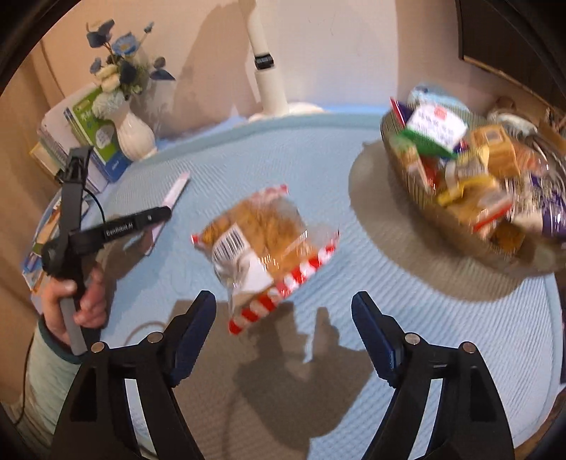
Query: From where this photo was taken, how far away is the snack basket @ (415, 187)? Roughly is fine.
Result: ~13 centimeters
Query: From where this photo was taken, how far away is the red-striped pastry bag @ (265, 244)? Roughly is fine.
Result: ~15 centimeters
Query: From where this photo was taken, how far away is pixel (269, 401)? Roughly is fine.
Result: ~13 centimeters
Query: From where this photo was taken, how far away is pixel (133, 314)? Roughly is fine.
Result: ~19 centimeters
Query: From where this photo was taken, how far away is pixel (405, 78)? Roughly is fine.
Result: ~30 centimeters
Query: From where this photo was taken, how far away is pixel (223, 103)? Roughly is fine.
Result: ~43 centimeters
